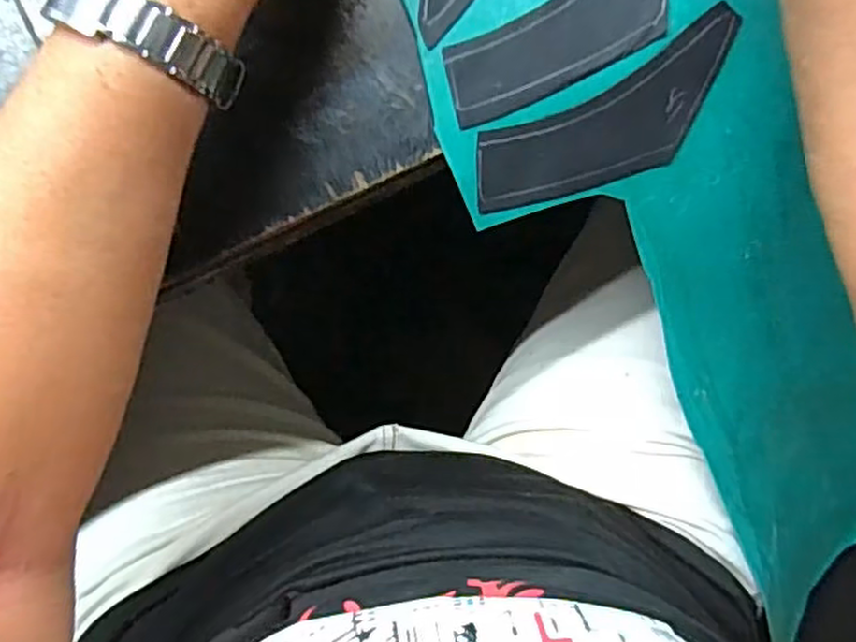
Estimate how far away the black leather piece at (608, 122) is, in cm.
32.3
